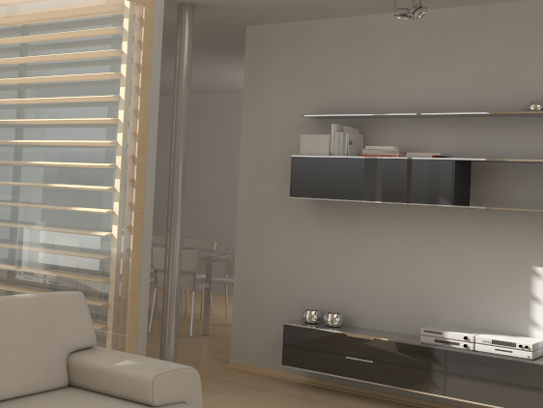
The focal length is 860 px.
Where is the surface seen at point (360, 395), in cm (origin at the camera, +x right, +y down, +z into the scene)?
(61, 133, 615)

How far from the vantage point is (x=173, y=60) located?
28.6ft

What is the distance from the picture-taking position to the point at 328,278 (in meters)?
6.37

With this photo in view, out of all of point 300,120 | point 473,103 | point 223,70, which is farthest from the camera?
point 223,70

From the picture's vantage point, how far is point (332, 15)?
6304 mm

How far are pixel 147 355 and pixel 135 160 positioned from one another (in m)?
2.06

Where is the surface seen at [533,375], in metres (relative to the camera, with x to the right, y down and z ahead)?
(1.54, 1.01, 5.31)

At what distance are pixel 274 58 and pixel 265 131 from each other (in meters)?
0.58

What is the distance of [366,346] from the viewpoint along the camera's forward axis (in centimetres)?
588

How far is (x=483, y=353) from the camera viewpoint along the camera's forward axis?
5.49m

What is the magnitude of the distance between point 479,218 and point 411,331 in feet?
2.99

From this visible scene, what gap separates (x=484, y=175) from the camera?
5.79 m

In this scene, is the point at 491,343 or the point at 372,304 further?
the point at 372,304

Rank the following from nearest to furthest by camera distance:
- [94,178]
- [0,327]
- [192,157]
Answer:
[0,327] → [94,178] → [192,157]

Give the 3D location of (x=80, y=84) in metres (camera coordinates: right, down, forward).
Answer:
(-1.18, -0.74, 5.19)

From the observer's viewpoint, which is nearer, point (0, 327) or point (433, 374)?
point (0, 327)

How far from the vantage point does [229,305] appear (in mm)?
10533

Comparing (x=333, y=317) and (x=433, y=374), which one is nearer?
(x=433, y=374)

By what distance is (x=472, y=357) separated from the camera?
550 centimetres

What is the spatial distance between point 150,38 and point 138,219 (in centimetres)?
124

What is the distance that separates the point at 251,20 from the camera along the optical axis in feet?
21.5

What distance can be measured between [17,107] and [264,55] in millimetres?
2455

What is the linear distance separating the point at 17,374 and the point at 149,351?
3.57 meters
